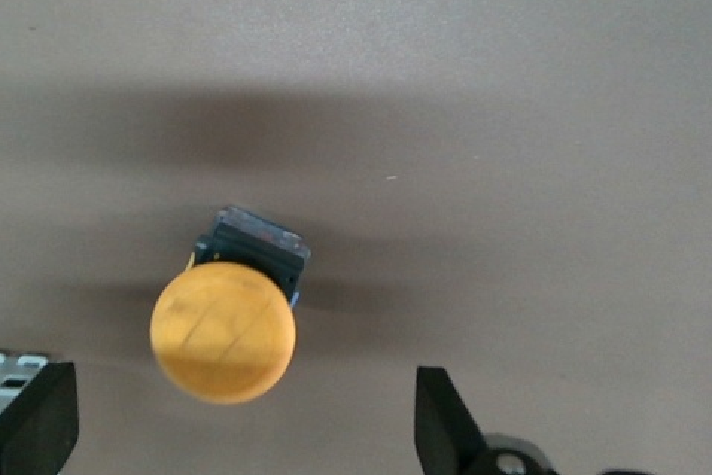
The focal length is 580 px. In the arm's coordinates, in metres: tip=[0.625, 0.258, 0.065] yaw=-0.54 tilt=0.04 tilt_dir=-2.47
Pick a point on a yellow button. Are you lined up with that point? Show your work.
Yellow button: at (224, 331)
Spot straight below the gripper: (251, 381)
Gap right in the image ≈ -0.007 m
Gap up in the image ≈ 0.019 m
Image right, in the arm's axes = (cos(yaw), sin(yaw)) = (cos(-0.54), sin(-0.54)) = (0.858, -0.514)
Image up, in the arm's axes = (-sin(yaw), cos(yaw)) = (0.514, 0.858)
Move = gap right × image right + gap up × image up = -0.007 × (0.858, -0.514) + 0.019 × (0.514, 0.858) = (0.004, 0.020) m
New position = tip + move = (0.625, 0.258) + (0.004, 0.020) = (0.629, 0.278) m
Distance to move = √(0.004² + 0.020²) = 0.02040 m
Lined up (within 0.02 m)? 0.02040 ≥ 0.02, so no
